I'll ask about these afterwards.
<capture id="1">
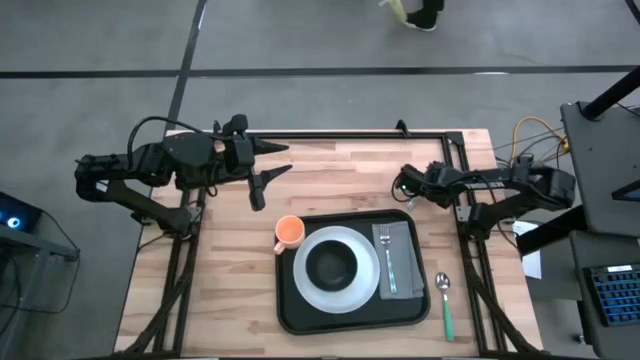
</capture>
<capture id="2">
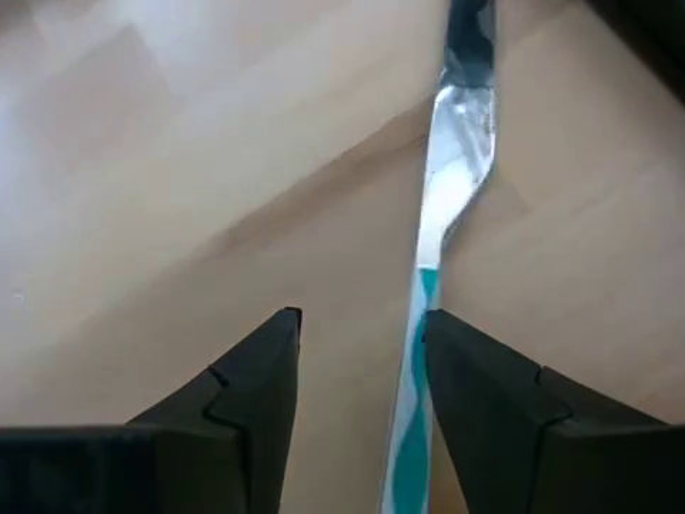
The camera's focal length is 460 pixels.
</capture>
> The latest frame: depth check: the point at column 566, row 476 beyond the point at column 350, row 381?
No.
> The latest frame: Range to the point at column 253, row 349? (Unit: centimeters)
Around 8.1 centimeters.
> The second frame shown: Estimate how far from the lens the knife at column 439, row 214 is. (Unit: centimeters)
Around 13.0 centimeters.
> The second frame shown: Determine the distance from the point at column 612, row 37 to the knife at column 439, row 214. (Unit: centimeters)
Around 7.0 centimeters.
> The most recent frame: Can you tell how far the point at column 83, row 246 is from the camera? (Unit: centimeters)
Around 15.1 centimeters.
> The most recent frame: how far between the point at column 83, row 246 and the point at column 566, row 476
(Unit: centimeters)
Around 15.0 centimeters.
